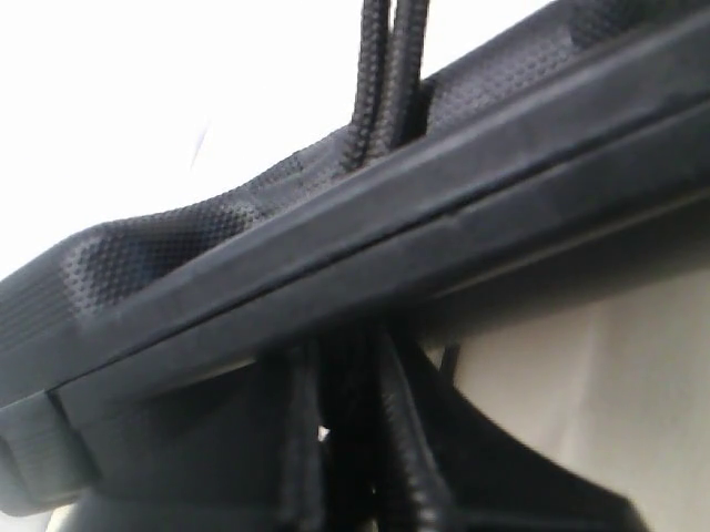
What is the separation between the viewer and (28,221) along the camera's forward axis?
420mm

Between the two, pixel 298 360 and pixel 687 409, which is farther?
pixel 687 409

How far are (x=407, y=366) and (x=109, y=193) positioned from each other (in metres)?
0.436

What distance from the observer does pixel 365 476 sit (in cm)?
10.2

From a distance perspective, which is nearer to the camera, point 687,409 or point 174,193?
point 687,409

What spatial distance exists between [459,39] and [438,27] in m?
0.025

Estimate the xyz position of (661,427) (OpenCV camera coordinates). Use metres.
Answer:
(0.115, 0.070, 0.206)

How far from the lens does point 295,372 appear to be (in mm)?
91

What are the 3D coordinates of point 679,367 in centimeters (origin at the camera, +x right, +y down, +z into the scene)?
(12.4, 4.8, 21.0)

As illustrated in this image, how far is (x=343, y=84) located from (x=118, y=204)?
219mm

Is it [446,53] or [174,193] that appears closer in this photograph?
[446,53]

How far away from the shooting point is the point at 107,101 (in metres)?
0.463

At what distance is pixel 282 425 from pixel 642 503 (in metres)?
0.186

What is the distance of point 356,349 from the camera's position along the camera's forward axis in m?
0.107

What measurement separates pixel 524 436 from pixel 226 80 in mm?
443

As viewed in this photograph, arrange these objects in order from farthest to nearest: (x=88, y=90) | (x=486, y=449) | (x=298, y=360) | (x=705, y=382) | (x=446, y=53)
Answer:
(x=88, y=90) → (x=446, y=53) → (x=705, y=382) → (x=298, y=360) → (x=486, y=449)

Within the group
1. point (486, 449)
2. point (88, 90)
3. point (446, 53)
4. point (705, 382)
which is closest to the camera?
point (486, 449)

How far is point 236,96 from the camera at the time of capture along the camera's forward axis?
1.710ft

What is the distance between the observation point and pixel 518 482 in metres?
0.059

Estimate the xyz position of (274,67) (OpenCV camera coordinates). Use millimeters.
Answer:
(-72, -159, 498)

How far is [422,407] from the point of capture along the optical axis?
3.07 inches

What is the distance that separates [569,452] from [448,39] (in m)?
0.262

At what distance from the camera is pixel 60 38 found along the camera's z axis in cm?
43.4
